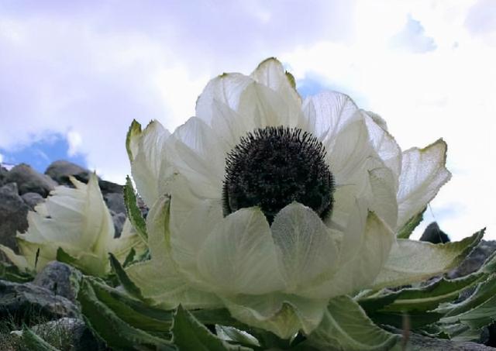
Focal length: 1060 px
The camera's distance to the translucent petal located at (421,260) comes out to 527 mm.
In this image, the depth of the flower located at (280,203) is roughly 526 mm.
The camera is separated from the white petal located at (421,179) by 571 mm.
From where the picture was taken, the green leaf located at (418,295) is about 534 mm away.
